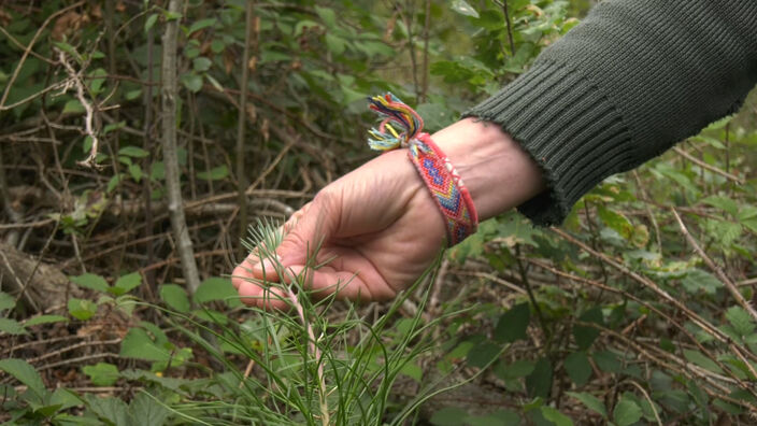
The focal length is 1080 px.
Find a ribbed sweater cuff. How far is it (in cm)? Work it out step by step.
Location: (560, 135)
Endpoints: (528, 72), (590, 188)
Size in pixels = √((590 - 528)² + (188 - 72)²) = 132 px
Actual size ≈ 8.8 cm
Depth = focal length × actual size / size in pixels = 1080 × 8.8 / 132 = 72.0 cm
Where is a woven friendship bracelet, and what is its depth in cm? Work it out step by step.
Location: (426, 164)
Endpoints: (377, 96), (474, 232)
Size in pixels = √((474 - 377)² + (232 - 96)²) = 167 px
Actual size ≈ 11.0 cm
Depth = focal length × actual size / size in pixels = 1080 × 11.0 / 167 = 71.1 cm
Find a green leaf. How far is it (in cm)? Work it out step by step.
Location: (142, 346)
Endpoints: (123, 340), (169, 357)
Size in pixels = √((169 - 123)² + (357 - 340)²) = 49 px
Actual size ≈ 3.5 cm
Depth = focal length × actual size / size in pixels = 1080 × 3.5 / 49 = 77.1 cm
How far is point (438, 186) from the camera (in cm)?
69.7
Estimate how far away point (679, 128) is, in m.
0.73
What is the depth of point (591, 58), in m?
0.71
